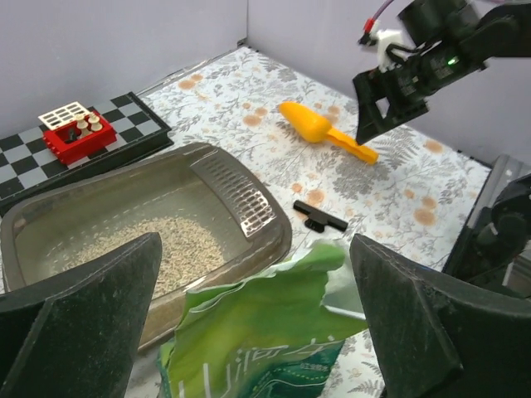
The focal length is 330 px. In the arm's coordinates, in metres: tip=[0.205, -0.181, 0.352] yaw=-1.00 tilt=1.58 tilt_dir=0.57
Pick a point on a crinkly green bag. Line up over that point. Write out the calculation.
Crinkly green bag: at (260, 336)
Spot straight below the gripper: (242, 319)
Offset right in the image ≈ 0.014 m
Offset up in the image ≈ -0.003 m
Image right, in the arm's axes = (cos(yaw), sin(yaw)) = (cos(-1.00), sin(-1.00)) = (0.540, -0.841)
Image up, in the arm's axes = (-sin(yaw), cos(yaw)) = (0.841, 0.540)
Move = offset right × image right + offset up × image up = 0.014 × (0.540, -0.841) + (-0.003) × (0.841, 0.540) = (0.005, -0.013) m
Target = tip + move = (0.205, -0.181) + (0.005, -0.013) = (0.210, -0.194) m
Length of the move = √(0.005² + (-0.013)²) = 0.014 m
Lined up before the move (within 0.02 m)? 0.014 < 0.02, so yes
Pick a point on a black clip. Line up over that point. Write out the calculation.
Black clip: at (318, 220)
Spot straight below the gripper: (242, 319)
Offset right in the image ≈ 0.132 m
Offset up in the image ≈ 0.252 m
Image right, in the arm's axes = (cos(yaw), sin(yaw)) = (cos(-1.00), sin(-1.00)) = (0.540, -0.841)
Image up, in the arm's axes = (-sin(yaw), cos(yaw)) = (0.841, 0.540)
Move = offset right × image right + offset up × image up = 0.132 × (0.540, -0.841) + 0.252 × (0.841, 0.540) = (0.283, 0.025) m
Target = tip + move = (0.205, -0.181) + (0.283, 0.025) = (0.488, -0.156) m
Length of the move = √(0.283² + 0.025²) = 0.284 m
Lined up before the move (within 0.02 m)? 0.284 ≥ 0.02, so no
